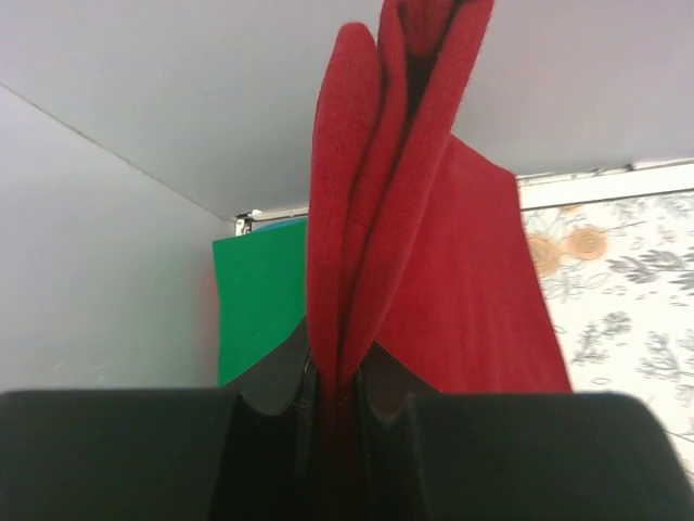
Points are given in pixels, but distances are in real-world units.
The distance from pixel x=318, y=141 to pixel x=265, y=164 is 251 millimetres.
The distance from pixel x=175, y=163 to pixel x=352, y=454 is 305 millimetres.
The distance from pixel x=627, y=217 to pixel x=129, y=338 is 391 millimetres.
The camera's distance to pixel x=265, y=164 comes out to 342 millimetres.
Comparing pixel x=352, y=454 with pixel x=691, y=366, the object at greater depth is pixel x=691, y=366.
